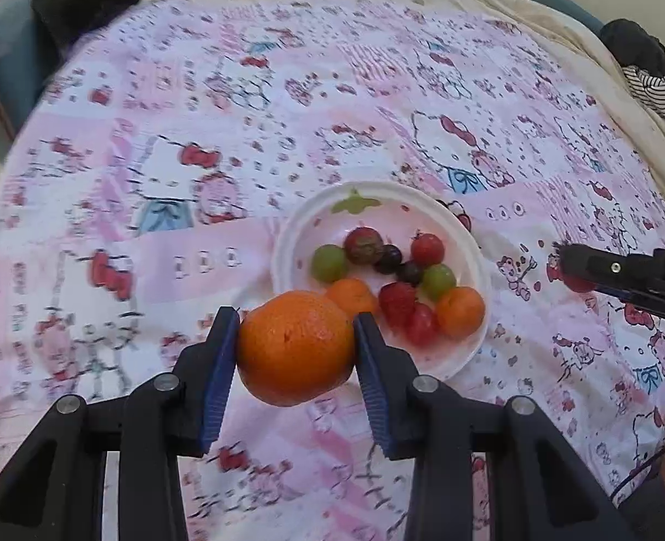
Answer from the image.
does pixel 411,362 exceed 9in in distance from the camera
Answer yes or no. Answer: no
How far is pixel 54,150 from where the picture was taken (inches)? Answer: approx. 9.6in
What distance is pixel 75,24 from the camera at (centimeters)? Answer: approx. 39.0cm
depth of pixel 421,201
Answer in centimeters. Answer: approx. 32.7cm
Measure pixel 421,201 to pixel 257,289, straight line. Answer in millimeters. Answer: approx. 183mm
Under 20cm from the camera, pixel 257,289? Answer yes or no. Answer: no
